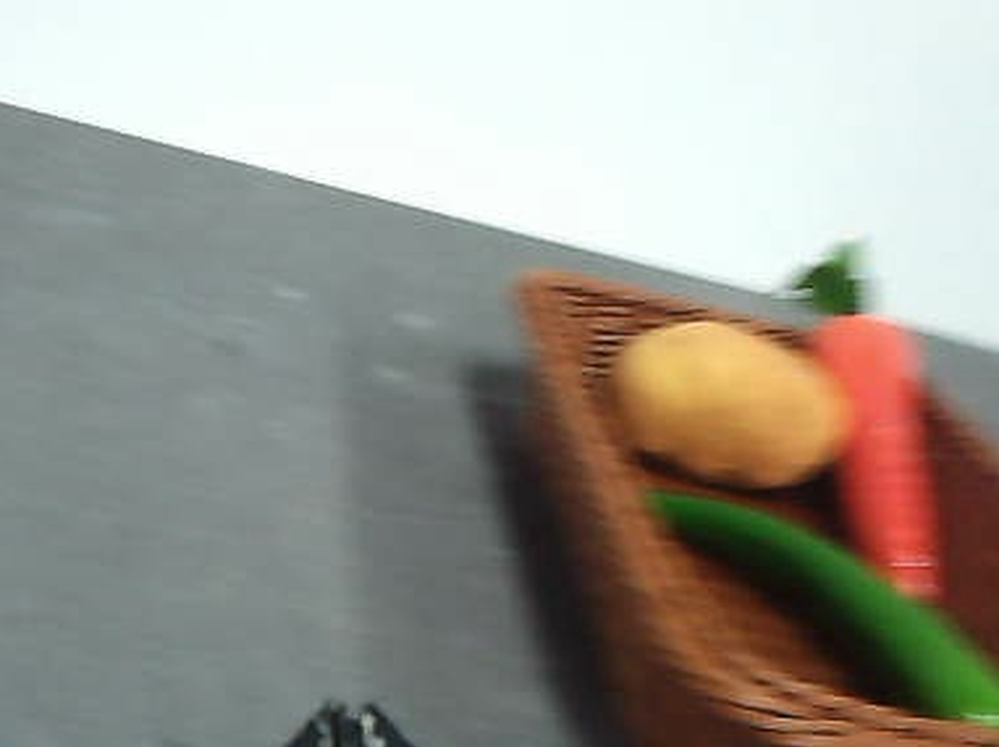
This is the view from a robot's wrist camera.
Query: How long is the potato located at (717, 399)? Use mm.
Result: I'd guess 92 millimeters.
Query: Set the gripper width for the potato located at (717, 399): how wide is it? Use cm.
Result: I'd estimate 6.1 centimeters.
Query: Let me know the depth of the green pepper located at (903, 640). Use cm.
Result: Looks like 37.2 centimeters.
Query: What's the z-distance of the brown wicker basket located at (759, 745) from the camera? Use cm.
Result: 28.2 centimeters from the camera.
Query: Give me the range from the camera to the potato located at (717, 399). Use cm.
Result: Approximately 46.2 centimeters.
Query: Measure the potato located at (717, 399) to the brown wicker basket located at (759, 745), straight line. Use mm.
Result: Around 210 millimeters.
